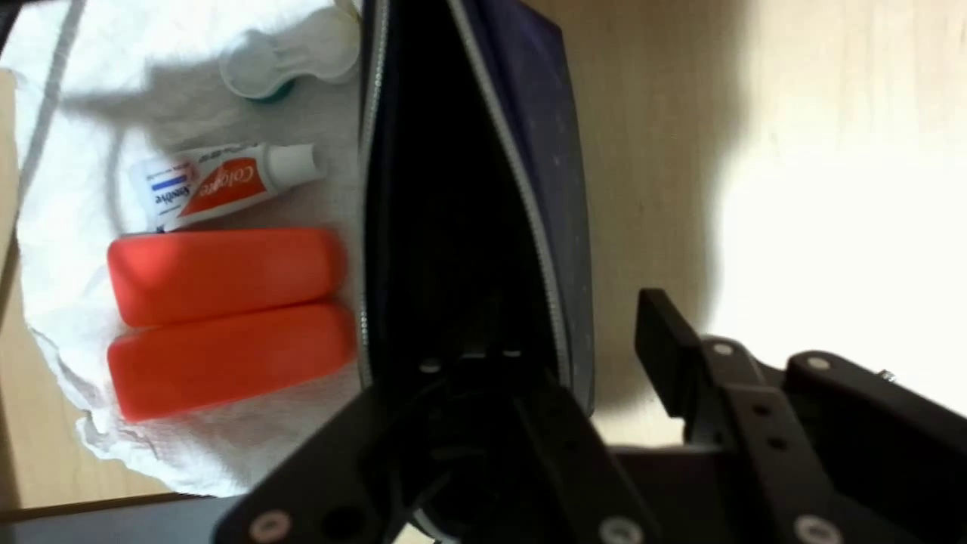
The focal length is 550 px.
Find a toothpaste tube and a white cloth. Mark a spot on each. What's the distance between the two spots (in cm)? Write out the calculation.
Toothpaste tube: at (227, 182), depth ~ 24.9 cm
White cloth: at (83, 302), depth ~ 26.9 cm
Offset across the image ~ 9.6 cm
Depth offset = 26.9 - 24.9 = 2.0 cm
Straight-line distance = sqrt(offset across the image**2 + depth offset**2) = sqrt(9.6**2 + 2.0**2) = 9.8 cm
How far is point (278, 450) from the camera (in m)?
0.272
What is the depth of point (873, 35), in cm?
22.9
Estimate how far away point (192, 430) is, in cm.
27.0
